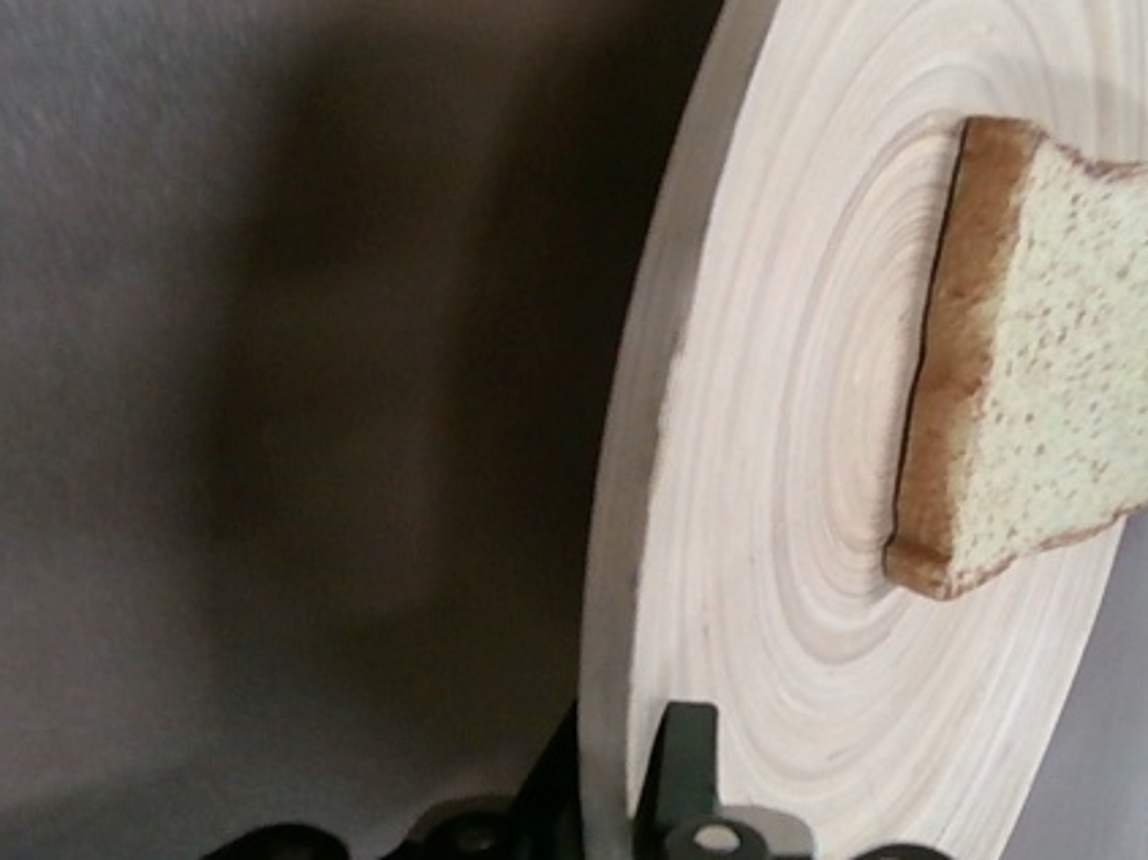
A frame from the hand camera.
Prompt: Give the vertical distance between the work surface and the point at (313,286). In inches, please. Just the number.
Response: 0.0

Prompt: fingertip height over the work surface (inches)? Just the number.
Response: 1.3

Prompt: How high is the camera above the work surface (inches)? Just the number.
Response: 4.9

